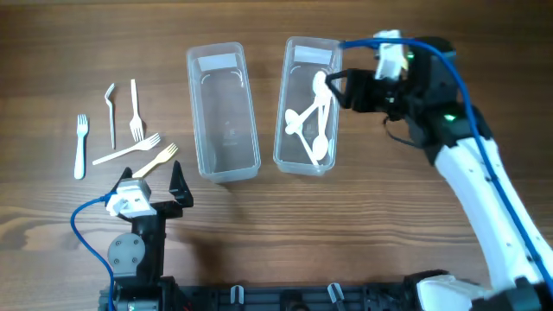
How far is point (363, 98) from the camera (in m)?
0.64
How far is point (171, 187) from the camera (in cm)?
69.3
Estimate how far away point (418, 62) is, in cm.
54.6
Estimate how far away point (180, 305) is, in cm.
72.4
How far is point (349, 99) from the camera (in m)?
0.66
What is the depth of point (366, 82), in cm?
62.6
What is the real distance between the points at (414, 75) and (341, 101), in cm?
13.7
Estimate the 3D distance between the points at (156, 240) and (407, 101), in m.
0.47
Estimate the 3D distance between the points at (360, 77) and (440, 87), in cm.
12.8
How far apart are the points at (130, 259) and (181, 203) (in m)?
0.16
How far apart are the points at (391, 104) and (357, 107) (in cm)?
5.4
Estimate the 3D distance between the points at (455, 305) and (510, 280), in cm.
17.0
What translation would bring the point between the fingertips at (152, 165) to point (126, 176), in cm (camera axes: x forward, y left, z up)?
-0.7, 4.7, -2.1
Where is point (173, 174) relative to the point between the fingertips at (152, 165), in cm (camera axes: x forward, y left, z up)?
-3.7, -4.9, -1.5
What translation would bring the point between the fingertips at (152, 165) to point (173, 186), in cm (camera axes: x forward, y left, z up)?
-5.9, -5.5, -3.5
